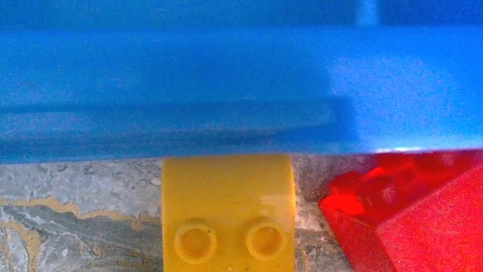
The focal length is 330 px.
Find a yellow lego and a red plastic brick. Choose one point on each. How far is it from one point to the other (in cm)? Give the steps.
Yellow lego: at (229, 205), depth ~ 7.7 cm
Red plastic brick: at (406, 220), depth ~ 6.9 cm
Offset in the image plane ~ 3.7 cm
Depth offset = 7.7 - 6.9 = 0.8 cm
Total distance = sqrt(offset in the image plane**2 + depth offset**2) = sqrt(3.7**2 + 0.8**2) = 3.8 cm
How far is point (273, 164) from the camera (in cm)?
7.7
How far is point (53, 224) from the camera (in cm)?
9.3
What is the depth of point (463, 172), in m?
0.068
